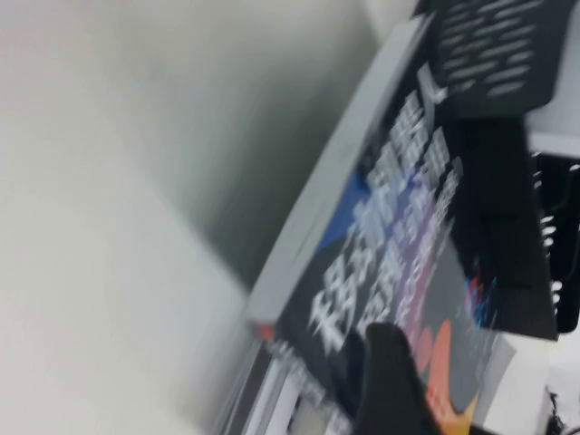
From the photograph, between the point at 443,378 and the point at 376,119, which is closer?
the point at 376,119

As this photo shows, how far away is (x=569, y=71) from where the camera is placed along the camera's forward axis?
0.32m

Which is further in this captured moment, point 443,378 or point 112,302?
point 443,378

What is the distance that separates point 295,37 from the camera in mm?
280

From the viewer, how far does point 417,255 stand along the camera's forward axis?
25.1cm

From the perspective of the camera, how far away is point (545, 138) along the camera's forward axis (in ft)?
0.99

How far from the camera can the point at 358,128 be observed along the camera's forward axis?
0.21 m

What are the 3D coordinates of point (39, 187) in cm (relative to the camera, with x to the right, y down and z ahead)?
(-7.5, -1.1, 16.8)

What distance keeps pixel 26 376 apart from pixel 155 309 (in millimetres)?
52

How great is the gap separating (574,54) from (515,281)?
15.4 centimetres

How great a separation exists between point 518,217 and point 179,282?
0.22 meters

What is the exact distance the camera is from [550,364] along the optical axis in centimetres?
94.3

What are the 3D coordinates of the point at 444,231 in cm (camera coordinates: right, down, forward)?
(8.1, 0.3, 28.2)

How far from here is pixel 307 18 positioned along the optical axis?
28.9 cm

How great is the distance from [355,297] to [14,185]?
0.386ft

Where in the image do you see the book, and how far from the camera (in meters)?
(408,227), 0.241 meters

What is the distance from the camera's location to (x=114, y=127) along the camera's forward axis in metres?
0.19
